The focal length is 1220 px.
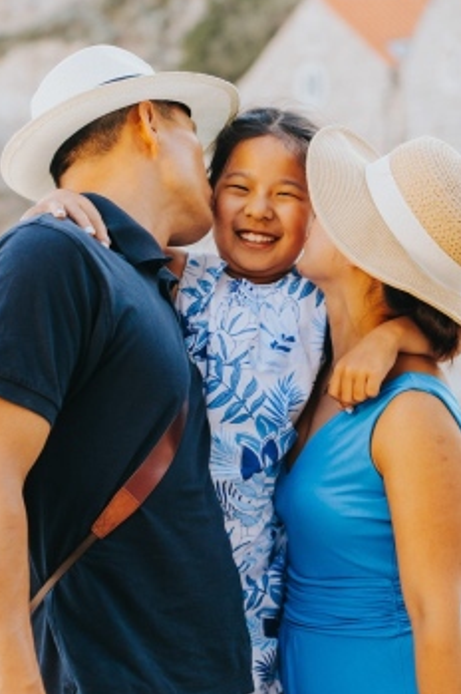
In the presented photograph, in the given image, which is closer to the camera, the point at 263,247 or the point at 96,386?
the point at 96,386

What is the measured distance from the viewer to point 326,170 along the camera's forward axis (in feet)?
6.55

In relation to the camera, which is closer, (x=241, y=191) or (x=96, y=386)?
(x=96, y=386)

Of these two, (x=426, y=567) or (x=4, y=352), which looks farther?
(x=426, y=567)

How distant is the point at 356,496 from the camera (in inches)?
72.8

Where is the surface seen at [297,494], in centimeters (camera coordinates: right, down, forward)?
(10, 23, 190)

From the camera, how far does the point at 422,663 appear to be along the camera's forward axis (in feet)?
5.83

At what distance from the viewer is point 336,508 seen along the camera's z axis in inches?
73.4

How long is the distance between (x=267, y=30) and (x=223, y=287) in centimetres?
2768

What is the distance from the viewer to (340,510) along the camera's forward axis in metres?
1.86

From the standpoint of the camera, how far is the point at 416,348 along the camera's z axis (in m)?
1.93

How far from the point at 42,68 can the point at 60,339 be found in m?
28.4

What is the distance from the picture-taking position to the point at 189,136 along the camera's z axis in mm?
1994

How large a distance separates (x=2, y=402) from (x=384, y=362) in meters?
0.61

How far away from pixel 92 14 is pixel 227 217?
29.2m

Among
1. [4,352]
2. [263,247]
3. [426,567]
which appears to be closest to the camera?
[4,352]

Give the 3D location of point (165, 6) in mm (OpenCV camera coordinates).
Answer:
(-1602, -8422, 30119)

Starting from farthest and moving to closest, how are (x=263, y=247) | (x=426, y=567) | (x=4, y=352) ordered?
(x=263, y=247) > (x=426, y=567) > (x=4, y=352)

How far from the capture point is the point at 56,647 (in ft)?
5.60

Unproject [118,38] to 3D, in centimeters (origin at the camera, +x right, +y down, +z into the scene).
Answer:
(-274, -751, 2968)

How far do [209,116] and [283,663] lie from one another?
0.95 metres

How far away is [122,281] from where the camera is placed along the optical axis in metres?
1.65

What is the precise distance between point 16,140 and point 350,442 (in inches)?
28.8
